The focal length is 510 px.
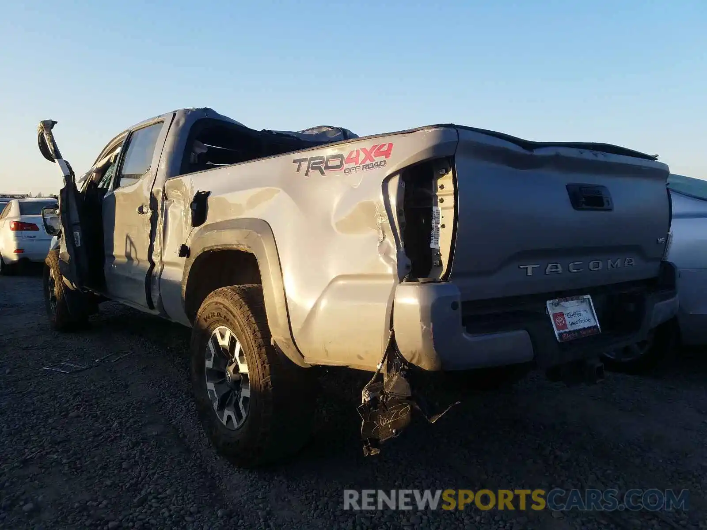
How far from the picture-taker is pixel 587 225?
2.45 meters

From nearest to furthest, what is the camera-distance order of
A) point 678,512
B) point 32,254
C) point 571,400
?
point 678,512, point 571,400, point 32,254

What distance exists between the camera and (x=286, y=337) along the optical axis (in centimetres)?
238

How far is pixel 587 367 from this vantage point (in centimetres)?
241

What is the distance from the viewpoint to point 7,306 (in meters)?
7.46

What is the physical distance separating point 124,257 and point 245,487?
2527mm

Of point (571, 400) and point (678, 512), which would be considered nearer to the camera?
point (678, 512)

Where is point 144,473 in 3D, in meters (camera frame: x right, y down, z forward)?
(-1.07, 1.07, 2.62)

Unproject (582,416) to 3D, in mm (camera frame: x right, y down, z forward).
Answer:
(1506, 997, 3383)

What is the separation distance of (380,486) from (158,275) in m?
2.18

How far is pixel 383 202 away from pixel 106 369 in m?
3.39

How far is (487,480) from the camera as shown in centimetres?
259

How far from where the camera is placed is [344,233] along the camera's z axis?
2.17m

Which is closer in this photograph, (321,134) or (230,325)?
(230,325)

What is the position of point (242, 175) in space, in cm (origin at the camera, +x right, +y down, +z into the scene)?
(-61, -49, 283)

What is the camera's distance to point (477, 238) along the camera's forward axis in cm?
202

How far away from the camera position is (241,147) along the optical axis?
14.5ft

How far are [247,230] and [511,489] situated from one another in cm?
185

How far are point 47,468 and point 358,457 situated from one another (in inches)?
63.7

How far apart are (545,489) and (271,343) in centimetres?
153

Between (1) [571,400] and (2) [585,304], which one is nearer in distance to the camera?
(2) [585,304]

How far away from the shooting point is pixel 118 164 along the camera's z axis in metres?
4.68

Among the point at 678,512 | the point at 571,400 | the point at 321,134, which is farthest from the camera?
the point at 321,134
